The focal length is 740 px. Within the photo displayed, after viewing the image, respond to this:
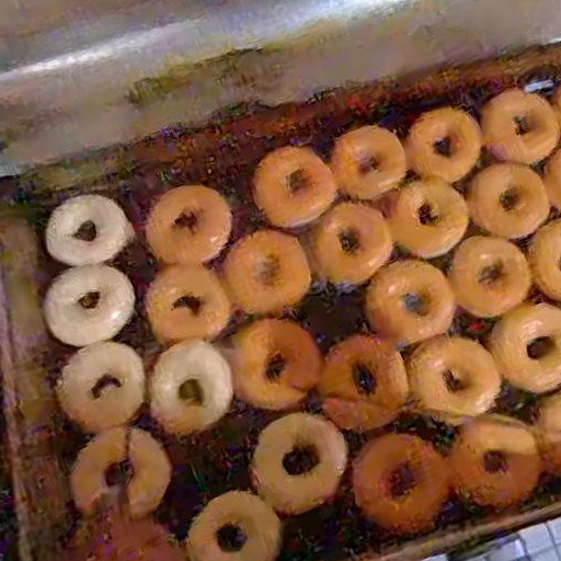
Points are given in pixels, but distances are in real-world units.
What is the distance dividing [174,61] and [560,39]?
450 mm

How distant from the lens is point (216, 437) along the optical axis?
79.8 cm

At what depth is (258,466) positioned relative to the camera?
0.792 metres

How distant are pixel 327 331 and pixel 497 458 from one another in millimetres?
226

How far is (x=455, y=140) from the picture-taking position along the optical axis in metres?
0.850

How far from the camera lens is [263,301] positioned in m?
0.844

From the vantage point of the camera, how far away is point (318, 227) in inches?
33.81

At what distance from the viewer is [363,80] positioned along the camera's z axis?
0.838 meters

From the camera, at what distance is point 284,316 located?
83.8 centimetres

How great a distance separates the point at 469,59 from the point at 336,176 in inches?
8.16

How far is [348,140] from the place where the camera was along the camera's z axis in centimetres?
86.0

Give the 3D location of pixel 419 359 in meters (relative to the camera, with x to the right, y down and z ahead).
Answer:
(0.152, 0.086, 0.804)

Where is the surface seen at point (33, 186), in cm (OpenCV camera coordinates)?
(-26.7, -10.4, 83.7)

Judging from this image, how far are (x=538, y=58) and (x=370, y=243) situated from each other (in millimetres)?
298

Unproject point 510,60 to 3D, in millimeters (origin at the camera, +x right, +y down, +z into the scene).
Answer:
(270, -259, 834)

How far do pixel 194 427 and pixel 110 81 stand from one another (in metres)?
0.386

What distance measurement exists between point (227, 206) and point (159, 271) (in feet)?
0.348

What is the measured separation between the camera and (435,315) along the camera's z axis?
80.9 cm
